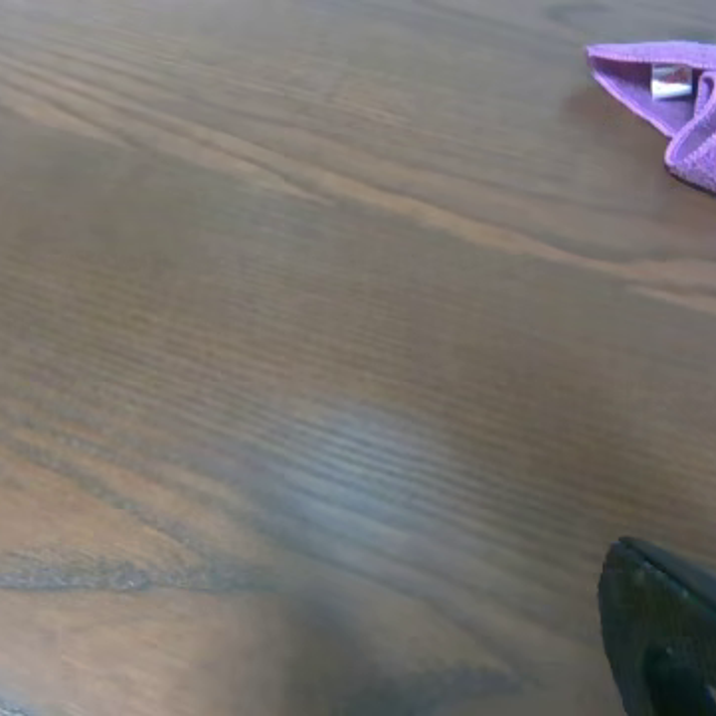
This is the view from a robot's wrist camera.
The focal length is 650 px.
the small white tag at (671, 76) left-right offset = 8.6 in right.
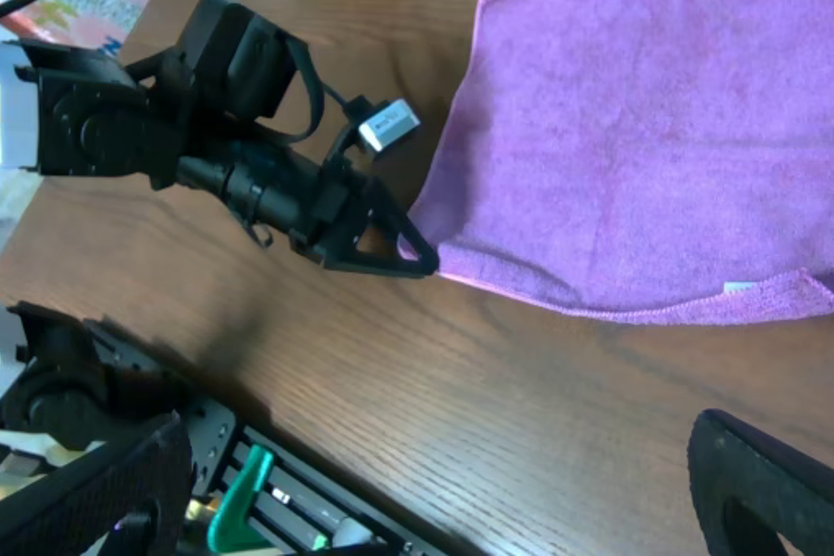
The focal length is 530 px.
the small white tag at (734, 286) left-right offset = 7.0 in right.
